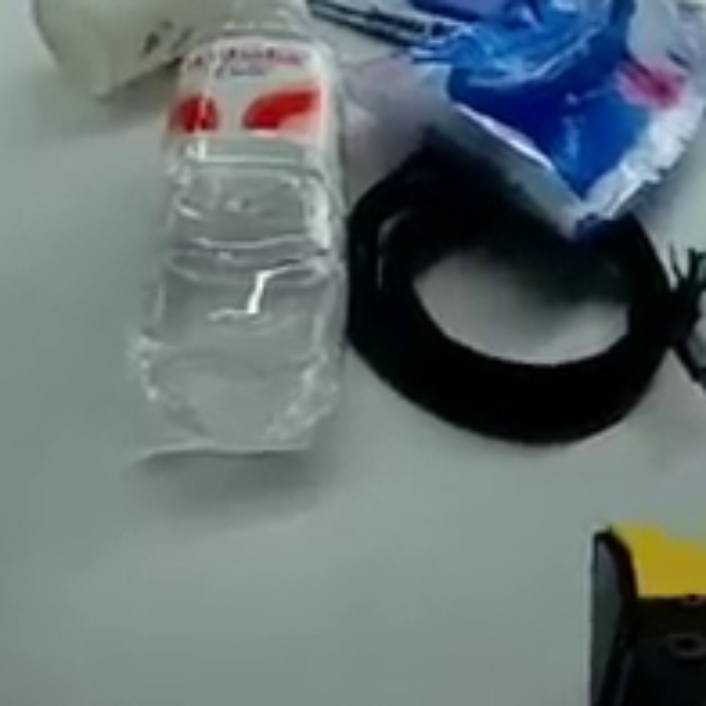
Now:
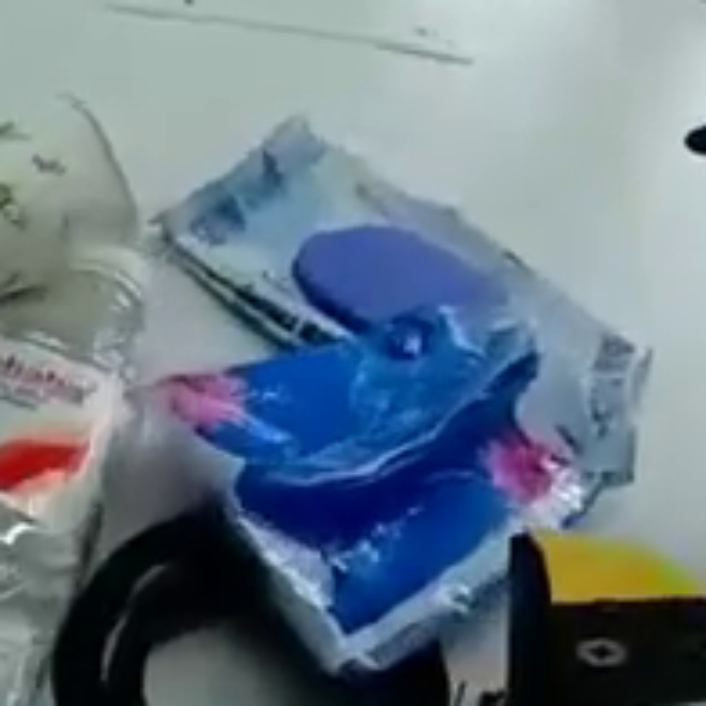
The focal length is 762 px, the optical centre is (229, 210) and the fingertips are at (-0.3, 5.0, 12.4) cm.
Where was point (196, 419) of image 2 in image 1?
[395, 61]
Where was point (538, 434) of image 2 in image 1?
[652, 63]
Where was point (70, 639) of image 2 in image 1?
[344, 284]
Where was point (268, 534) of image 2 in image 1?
[489, 121]
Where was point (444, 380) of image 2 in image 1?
[563, 29]
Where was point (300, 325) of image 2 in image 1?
[429, 27]
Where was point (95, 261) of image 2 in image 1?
out of view
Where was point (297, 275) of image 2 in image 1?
out of view
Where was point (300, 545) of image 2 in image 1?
[514, 128]
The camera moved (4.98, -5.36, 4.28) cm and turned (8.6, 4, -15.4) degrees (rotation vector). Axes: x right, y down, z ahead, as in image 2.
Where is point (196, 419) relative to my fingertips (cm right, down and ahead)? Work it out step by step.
In image 1: (395, 61)
Lens distortion: small
Corrected for the turn = (395, 61) rotated by (-8.6, -4, 15.4) degrees = (356, 218)
Shift in y = 218 - 419 = -201 px
Pixels from centre = 218 - 210 = 8 px
Depth = (focal length * move down - pixels from centre * move ahead) / shift = (762 * (-5.36) - 8 * 4.28) / (-201) = (-4084.32 - 34.24) / (-201) = -4118.56 / (-201) = 20.5 cm
Right of the camera = (x - centre x) * depth / focal length = (196 - 229) * 20.5 / 762 = -0.9 cm
Down from the camera = (y - centre y) * depth / focal length = (419 - 210) * 20.5 / 762 = 5.6 cm
Offset = (right, down, depth) - fingertips = (-0.9, 5.6, 20.5) - (-0.3, 5.0, 12.4) = (-0.6, 0.6, 8.1) cm
Between the fingers? no
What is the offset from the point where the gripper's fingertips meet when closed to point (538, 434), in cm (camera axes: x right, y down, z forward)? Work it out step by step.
In image 1: (652, 63)
Lens distortion: too large to triangulate
Depth by eye ~ 24.7 cm
Right of the camera ~ 11.0 cm
Down from the camera ~ 7.9 cm
Offset = (right, down, depth) - fingertips = (11.0, 7.9, 24.7) - (-0.3, 5.0, 12.4) = (11.3, 2.9, 12.3) cm
Between the fingers? no
